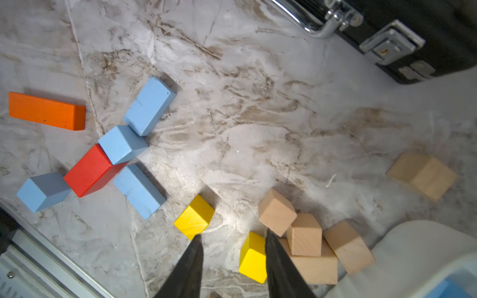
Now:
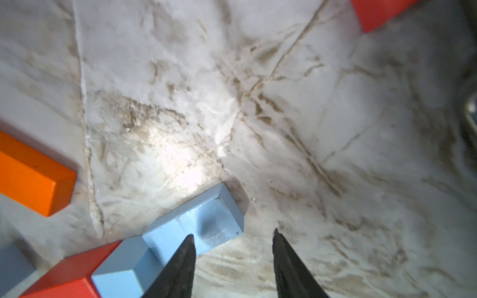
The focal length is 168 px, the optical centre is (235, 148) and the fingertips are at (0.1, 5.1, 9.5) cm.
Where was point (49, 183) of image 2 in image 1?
[71, 107]
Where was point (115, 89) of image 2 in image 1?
[95, 50]
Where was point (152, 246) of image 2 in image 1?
[128, 123]
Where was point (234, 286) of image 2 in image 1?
[187, 146]
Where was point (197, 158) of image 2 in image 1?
[142, 69]
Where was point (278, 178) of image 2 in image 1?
[185, 63]
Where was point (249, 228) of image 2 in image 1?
[181, 100]
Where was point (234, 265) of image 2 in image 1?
[182, 130]
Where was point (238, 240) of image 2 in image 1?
[179, 111]
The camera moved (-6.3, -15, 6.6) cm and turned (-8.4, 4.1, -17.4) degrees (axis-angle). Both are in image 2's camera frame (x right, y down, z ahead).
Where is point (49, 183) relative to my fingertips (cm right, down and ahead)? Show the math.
In image 1: (71, 107)
Lens distortion: small
Without the rotation = (71, 107) rotated by (8.4, -4.1, 17.4) degrees = (59, 18)
Disparity in y = 18 - 183 = -165 px
Pixels from centre = 18 - 148 = -130 px
Depth = (focal length · move down - pixels from centre · move ahead) / disparity = (168 · (-15) - (-130) · 6.6) / (-165) = (-2520 - (-858)) / (-165) = -1662 / (-165) = 10.1 cm
Right of the camera = (x - centre x) · depth / focal length = (49 - 235) · 10.1 / 168 = -11.2 cm
Down from the camera = (y - centre y) · depth / focal length = (183 - 148) · 10.1 / 168 = 2.1 cm
Offset = (right, down, depth) - fingertips = (-11.2, 2.1, 10.1) - (0.1, 5.1, 9.5) = (-11.3, -3.0, 0.6) cm
Would the fingertips close on that exact spot? no
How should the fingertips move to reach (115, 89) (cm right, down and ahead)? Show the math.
In image 1: (95, 50)
Lens distortion: small
Without the rotation = (95, 50) rotated by (8.4, -4.1, 17.4) degrees = (101, -43)
Disparity in y = -43 - 89 = -132 px
Pixels from centre = -43 - 148 = -191 px
Depth = (focal length · move down - pixels from centre · move ahead) / disparity = (168 · (-15) - (-191) · 6.6) / (-132) = (-2520 - (-1260.6)) / (-132) = -1259.4 / (-132) = 9.5 cm
Right of the camera ≈ -6.9 cm
Down from the camera ≈ -3.1 cm
Offset = (right, down, depth) - fingertips = (-6.9, -3.1, 9.5) - (0.1, 5.1, 9.5) = (-7.0, -8.2, 0.0) cm
Would the fingertips close on that exact spot? no
